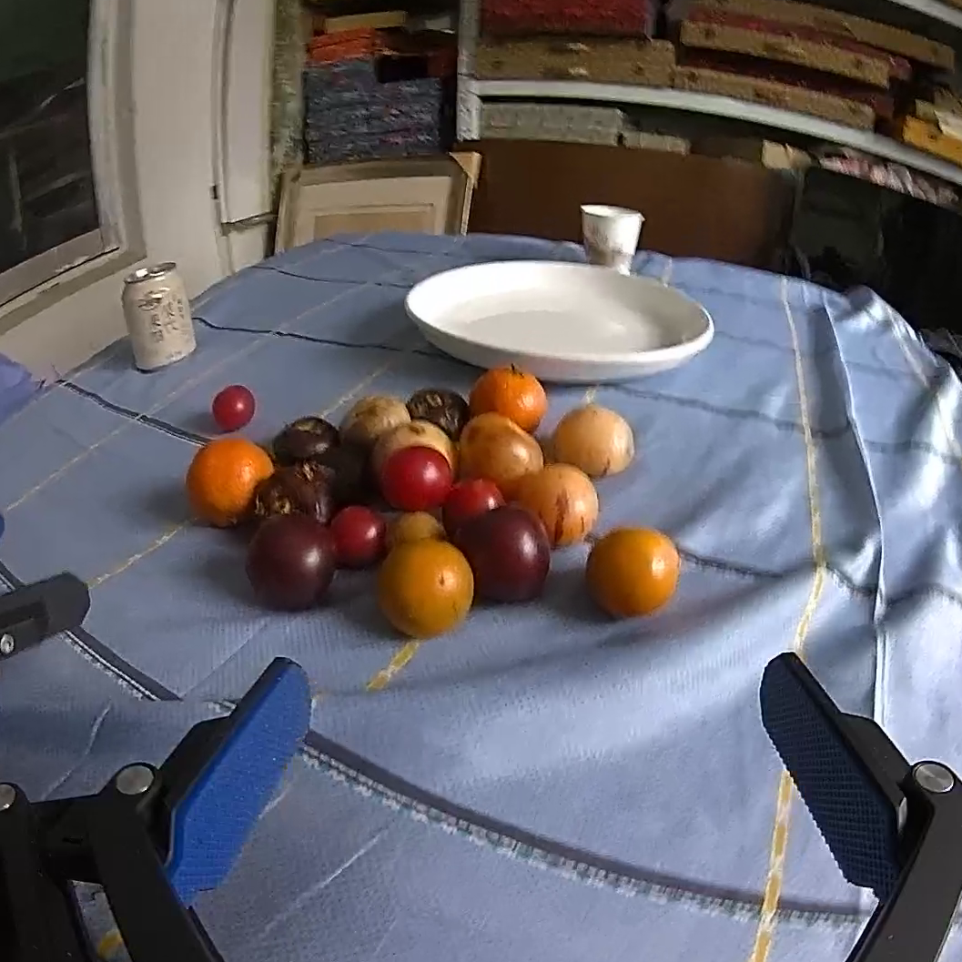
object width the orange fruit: 0.038 m.
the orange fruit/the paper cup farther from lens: The paper cup.
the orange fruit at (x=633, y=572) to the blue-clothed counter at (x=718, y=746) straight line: 0.076 m.
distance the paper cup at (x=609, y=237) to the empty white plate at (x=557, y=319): 0.188 m.
